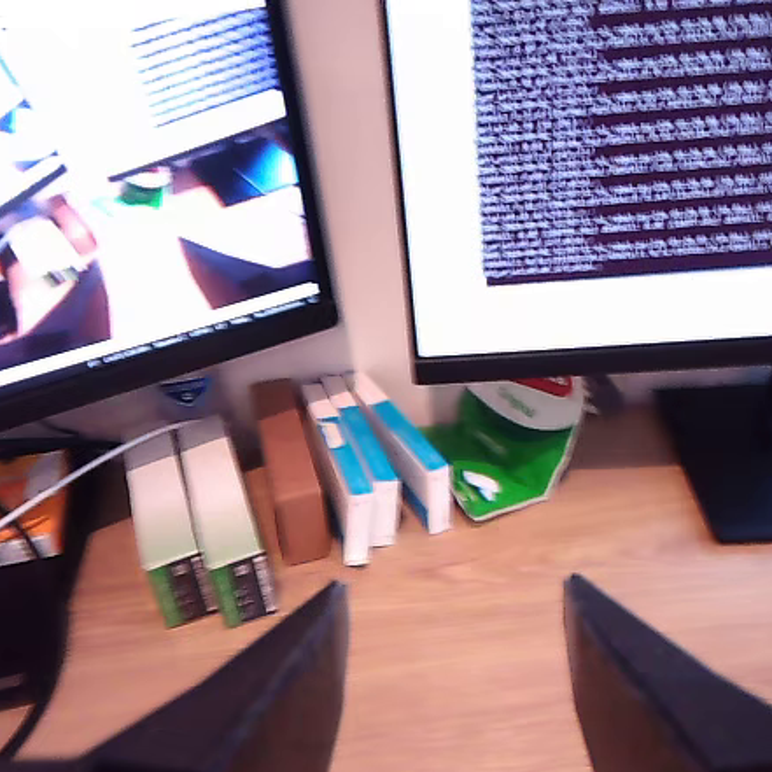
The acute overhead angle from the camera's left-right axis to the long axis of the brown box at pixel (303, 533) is 77 degrees.
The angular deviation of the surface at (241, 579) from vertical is 4 degrees.
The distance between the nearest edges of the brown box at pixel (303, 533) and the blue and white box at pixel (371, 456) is 0.022 metres.
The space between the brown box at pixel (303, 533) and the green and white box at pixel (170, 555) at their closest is 0.047 metres.
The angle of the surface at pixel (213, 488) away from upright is 89 degrees.
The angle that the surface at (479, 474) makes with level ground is 8 degrees.
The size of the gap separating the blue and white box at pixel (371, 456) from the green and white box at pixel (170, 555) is 0.102 metres.
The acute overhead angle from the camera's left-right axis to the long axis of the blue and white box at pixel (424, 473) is 66 degrees.
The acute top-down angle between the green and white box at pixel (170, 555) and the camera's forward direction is 17 degrees.
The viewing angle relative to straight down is 60 degrees.
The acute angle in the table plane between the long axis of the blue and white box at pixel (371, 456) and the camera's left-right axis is 76 degrees.
